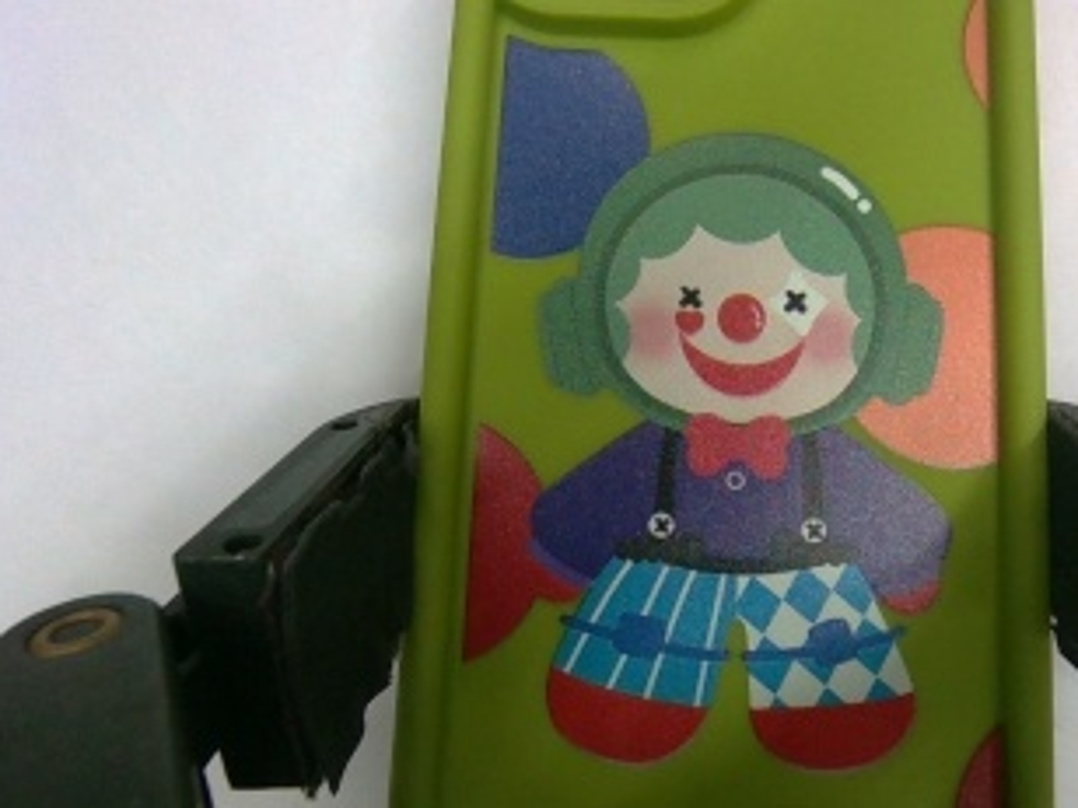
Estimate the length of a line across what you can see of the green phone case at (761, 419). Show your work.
True size ≈ 6.9 cm
Edges: (421, 419), (1041, 419)
Apparent size = 1041 − 421 = 620 px
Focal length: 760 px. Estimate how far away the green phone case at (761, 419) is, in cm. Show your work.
Depth = focal length × true size / apparent size = 760 × 6.9 / 620 = 8.5 cm
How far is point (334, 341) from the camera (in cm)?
12.6
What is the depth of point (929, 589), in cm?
8.3
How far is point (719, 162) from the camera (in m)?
0.089
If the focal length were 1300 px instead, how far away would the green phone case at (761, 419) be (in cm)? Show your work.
Depth = focal length × true size / apparent size = 1300 × 6.9 / 620 = 14.5 cm
